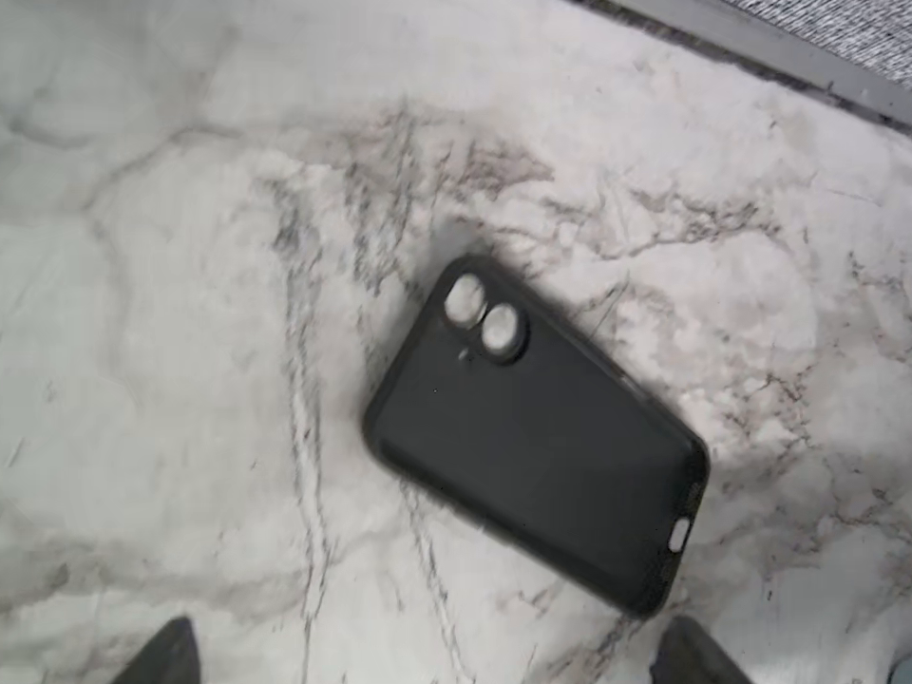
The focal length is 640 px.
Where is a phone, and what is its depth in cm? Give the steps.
Pixel: (508, 417)
Endpoints: (493, 530), (604, 355)
Apparent size = sqrt((604 - 493)^2 + (530 - 355)^2) = 207 px
True size: about 7.5 cm
Depth = focal length * true size / apparent size = 640 * 7.5 / 207 = 23.2 cm
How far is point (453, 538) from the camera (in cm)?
21.9
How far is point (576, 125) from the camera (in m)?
0.25
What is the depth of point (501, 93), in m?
0.23
